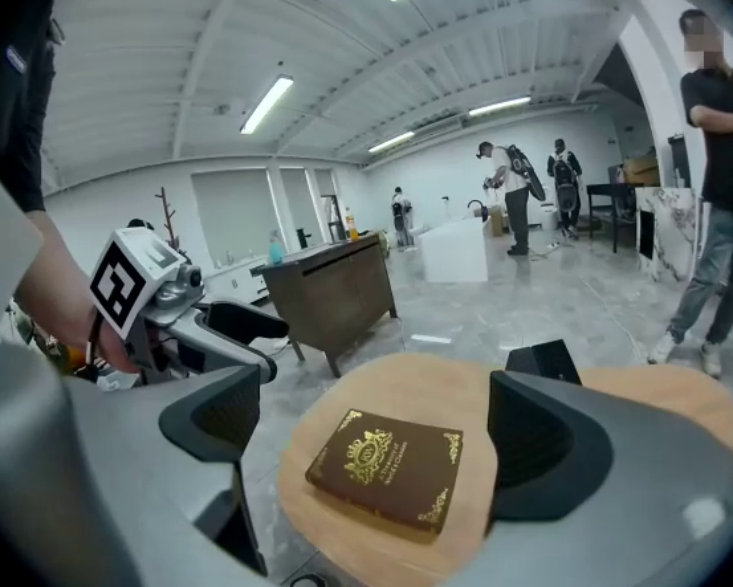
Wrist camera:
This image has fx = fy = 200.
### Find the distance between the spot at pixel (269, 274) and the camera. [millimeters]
1176

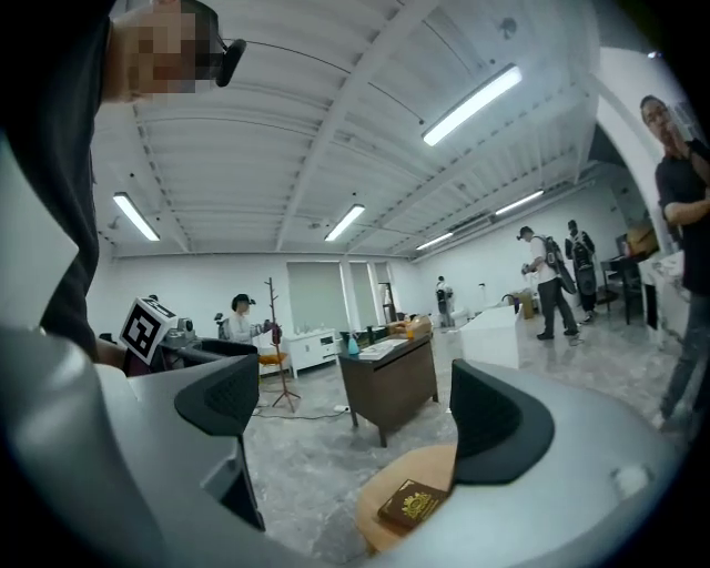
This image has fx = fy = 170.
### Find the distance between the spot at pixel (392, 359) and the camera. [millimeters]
1220

